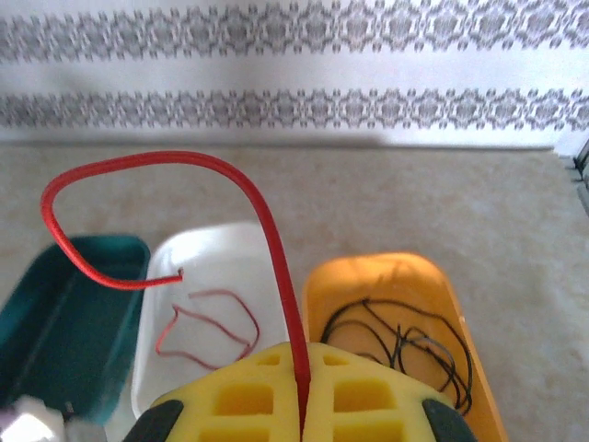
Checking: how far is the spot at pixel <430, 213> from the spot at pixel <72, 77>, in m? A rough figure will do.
approx 0.66 m
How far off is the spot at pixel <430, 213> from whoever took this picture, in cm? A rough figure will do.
54 cm from the camera.
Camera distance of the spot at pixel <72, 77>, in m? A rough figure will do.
Somewhere near 0.64 m.
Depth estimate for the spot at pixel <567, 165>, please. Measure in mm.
The spot at pixel <567, 165> sits about 596 mm away.
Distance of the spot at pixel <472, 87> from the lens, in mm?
552 mm from the camera.
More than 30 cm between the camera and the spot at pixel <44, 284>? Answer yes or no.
yes
